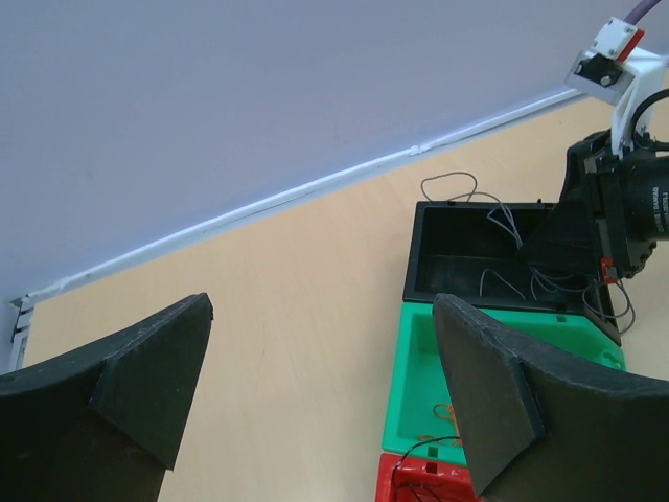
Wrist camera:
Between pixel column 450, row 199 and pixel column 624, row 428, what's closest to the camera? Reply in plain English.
Pixel column 624, row 428 is the nearer one.
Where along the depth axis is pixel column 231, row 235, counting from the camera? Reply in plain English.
Roughly 54.5 cm from the viewpoint.
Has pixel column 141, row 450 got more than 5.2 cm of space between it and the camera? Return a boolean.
True
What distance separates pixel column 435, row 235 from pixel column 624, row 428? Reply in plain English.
Around 38.9 cm.
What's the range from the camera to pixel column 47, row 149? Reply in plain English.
Maybe 43.6 cm.
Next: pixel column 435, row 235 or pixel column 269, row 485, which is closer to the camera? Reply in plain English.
Should be pixel column 269, row 485.
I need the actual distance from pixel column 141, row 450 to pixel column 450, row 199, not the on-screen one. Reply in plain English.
Estimated: 46.8 cm.
